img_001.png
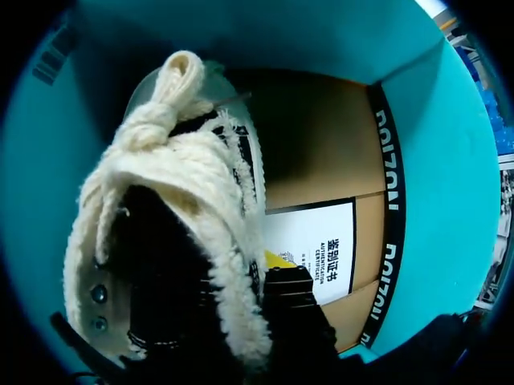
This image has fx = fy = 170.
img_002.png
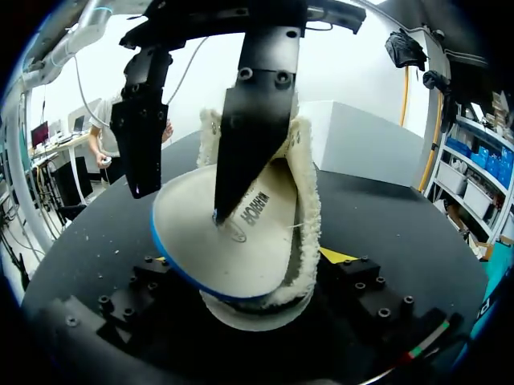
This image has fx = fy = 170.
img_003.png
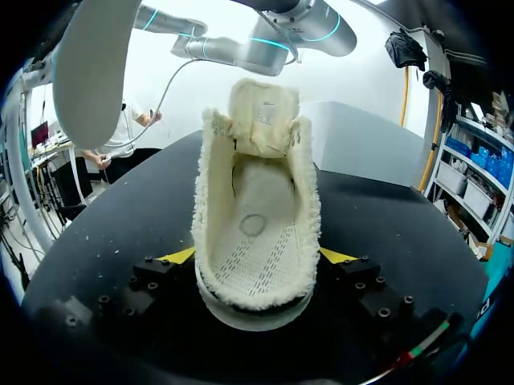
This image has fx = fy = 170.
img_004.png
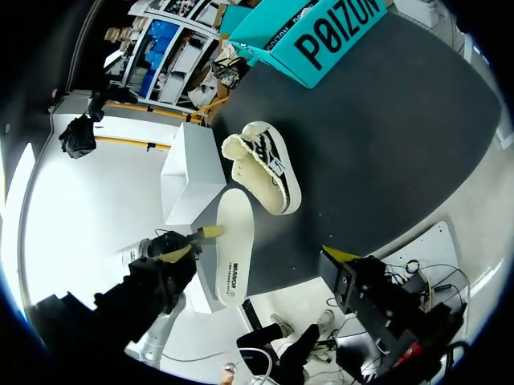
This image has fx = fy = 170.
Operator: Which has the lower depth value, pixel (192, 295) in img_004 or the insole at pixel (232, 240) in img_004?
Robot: The insole at pixel (232, 240) in img_004
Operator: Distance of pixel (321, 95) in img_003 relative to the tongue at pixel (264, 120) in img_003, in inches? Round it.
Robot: 54 inches
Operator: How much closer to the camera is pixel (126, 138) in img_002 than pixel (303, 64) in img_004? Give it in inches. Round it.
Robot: 8 inches
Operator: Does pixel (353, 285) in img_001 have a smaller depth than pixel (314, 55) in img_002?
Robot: Yes
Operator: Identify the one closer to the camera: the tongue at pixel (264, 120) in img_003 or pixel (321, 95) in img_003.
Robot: The tongue at pixel (264, 120) in img_003
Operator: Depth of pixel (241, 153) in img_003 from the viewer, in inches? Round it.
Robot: 8 inches
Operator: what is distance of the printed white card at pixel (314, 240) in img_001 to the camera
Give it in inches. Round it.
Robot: 6 inches
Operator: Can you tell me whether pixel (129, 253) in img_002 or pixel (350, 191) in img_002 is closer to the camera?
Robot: Pixel (129, 253) in img_002
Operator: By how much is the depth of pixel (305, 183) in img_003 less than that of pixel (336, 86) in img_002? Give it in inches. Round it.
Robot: 41 inches
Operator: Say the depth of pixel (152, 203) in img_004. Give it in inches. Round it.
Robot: 58 inches
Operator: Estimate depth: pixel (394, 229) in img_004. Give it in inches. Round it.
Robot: 9 inches
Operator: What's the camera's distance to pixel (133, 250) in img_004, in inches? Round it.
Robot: 12 inches
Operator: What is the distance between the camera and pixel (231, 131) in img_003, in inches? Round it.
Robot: 7 inches
